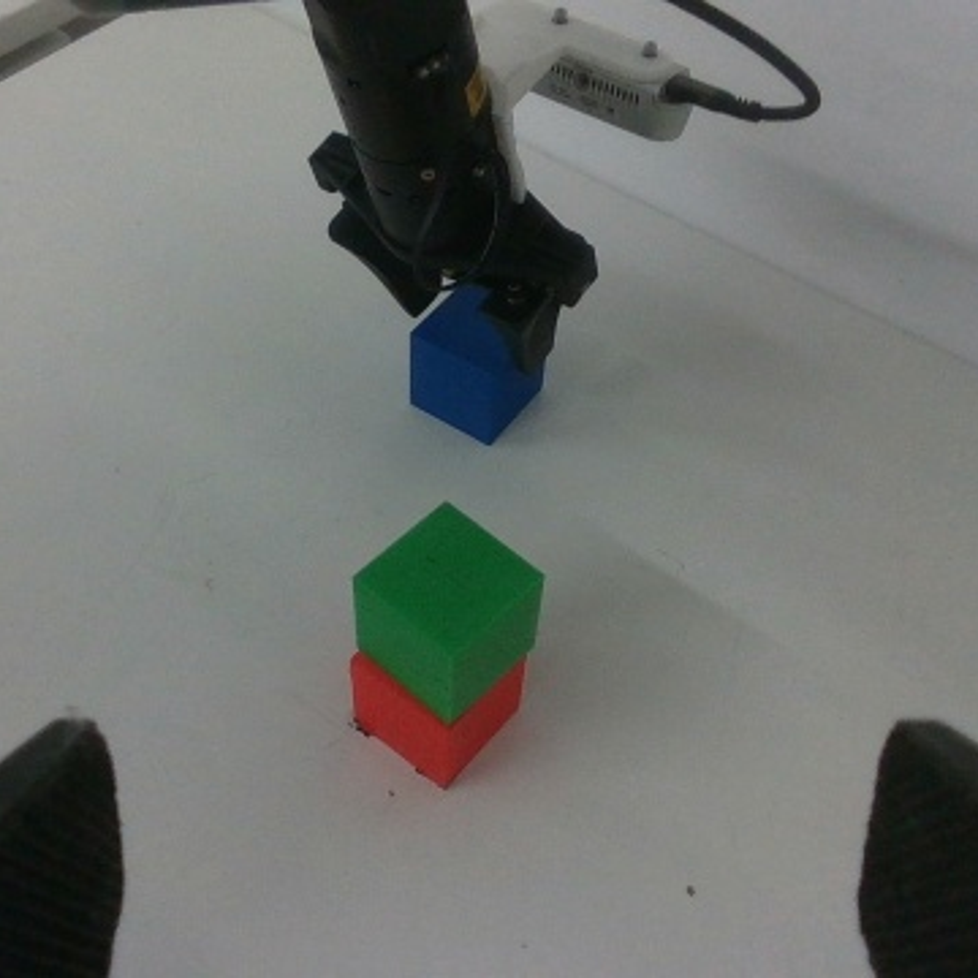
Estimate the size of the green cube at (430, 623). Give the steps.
True size ≈ 6.4 cm
Opposite edges: (387, 667), (506, 548)
Size in the image = √((506 − 387)² + (667 − 548)²) = 168 px
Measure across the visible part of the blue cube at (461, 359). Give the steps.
True size ≈ 6.5 cm
Opposite edges: (423, 321), (517, 415)
Size in the image = √((517 − 423)² + (415 − 321)²) = 133 px
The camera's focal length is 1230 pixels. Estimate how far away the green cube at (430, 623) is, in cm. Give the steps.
Distance from the camera = focal length × true size ÷ size in the image = 1230 × 6.4 ÷ 168 = 46.9 cm
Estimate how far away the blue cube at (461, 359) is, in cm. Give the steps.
Distance from the camera = focal length × true size ÷ size in the image = 1230 × 6.5 ÷ 133 = 60.1 cm
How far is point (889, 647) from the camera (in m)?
0.543
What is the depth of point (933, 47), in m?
0.553
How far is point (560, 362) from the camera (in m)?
0.638
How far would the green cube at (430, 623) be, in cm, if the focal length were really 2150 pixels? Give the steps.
Distance from the camera = focal length × true size ÷ size in the image = 2150 × 6.4 ÷ 168 = 81.9 cm
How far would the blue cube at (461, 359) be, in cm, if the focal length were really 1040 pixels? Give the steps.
Distance from the camera = focal length × true size ÷ size in the image = 1040 × 6.5 ÷ 133 = 50.8 cm
